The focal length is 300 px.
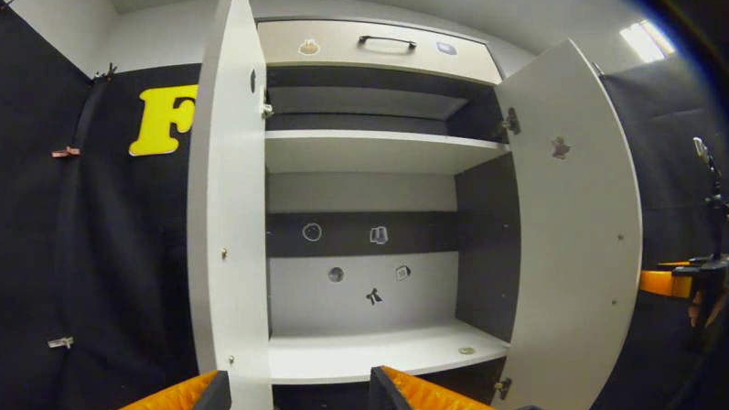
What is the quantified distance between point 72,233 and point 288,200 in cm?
74.1

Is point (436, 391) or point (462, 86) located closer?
point (436, 391)

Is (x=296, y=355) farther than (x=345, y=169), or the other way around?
(x=345, y=169)

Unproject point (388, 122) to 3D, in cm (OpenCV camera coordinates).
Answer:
(7.4, -25.8, 78.4)

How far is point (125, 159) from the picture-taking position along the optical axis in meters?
0.729

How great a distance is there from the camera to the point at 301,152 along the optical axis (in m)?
0.567

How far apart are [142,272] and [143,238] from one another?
4.90 inches

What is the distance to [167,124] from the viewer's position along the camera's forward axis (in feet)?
2.654

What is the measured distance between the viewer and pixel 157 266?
719 mm

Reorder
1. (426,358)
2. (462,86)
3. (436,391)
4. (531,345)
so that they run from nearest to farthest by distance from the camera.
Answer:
(436,391) → (531,345) → (426,358) → (462,86)

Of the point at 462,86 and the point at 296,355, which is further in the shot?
the point at 462,86

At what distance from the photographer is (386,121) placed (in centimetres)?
78.3

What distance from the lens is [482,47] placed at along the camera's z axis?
22.58 inches

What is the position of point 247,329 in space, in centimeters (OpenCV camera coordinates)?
(-11.2, 14.0, 24.9)

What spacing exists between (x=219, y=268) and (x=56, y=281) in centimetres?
91.9

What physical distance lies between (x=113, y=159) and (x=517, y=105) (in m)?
1.150

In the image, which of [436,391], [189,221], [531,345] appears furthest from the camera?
[531,345]

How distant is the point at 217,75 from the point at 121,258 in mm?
845

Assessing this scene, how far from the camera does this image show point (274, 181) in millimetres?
714

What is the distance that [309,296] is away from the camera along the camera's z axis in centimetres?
68.5

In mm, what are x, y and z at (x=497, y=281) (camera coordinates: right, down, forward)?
(303, 178, 587)

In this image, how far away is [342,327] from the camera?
27.12 inches

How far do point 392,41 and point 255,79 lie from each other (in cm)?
33.5
